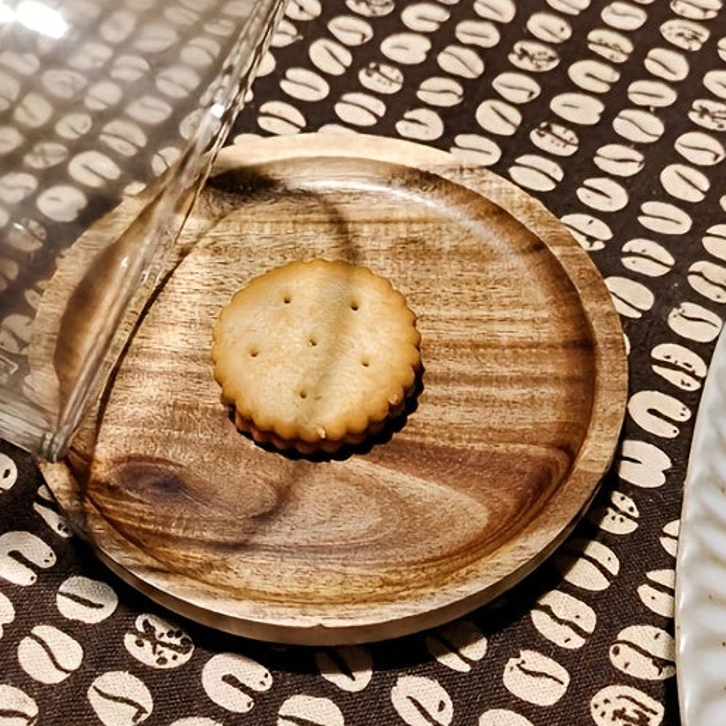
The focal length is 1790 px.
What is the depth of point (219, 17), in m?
0.36
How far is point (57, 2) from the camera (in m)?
0.34
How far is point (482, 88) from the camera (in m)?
0.48
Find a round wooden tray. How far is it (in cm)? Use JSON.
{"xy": [395, 488], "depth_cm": 37.6}
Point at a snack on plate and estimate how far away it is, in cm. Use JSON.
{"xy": [316, 355], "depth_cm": 38.9}
